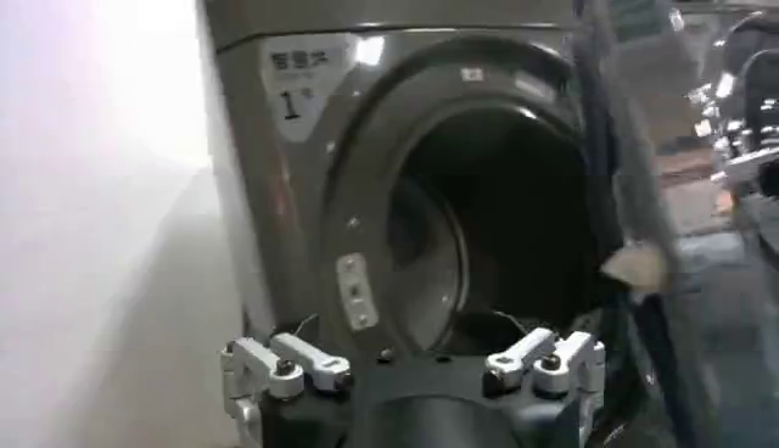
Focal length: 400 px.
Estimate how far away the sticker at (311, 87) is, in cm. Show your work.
Real size ≈ 10.8 cm
Opposite edges: (309, 34), (313, 128)
Size in the image = sqrt((313 - 309)^2 + (128 - 34)^2) = 94 px
Depth = focal length * real size / size in the image = 400 * 10.8 / 94 = 46.0 cm
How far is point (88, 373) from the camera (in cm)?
96.4
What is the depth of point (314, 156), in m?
0.44
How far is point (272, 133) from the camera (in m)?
0.43
